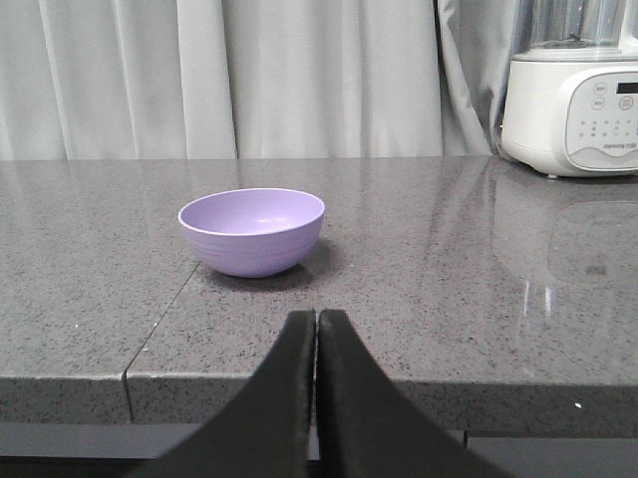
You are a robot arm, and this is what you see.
In this picture, how far from the camera is pixel x=300, y=434, in m? 0.068 meters
Tell me how far into the scene pixel x=512, y=421 sits, measured from the camera. (Unit: m) 0.323 meters
Judge whether pixel x=291, y=459 lies more than 0.03 meters away from the camera. (yes/no) yes
Say which is nearer to the lens: pixel x=252, y=79 or pixel x=227, y=223. pixel x=227, y=223
Need depth of pixel x=354, y=147 from the camera. (Unit: m) 0.917 meters
How far is pixel x=227, y=223 from pixel x=354, y=147, in m? 0.464 meters
depth of pixel x=551, y=64
(Unit: m) 0.681 meters
Based on this photo, what's the distance between pixel x=512, y=421 and pixel x=551, y=64, in m? 0.534 meters
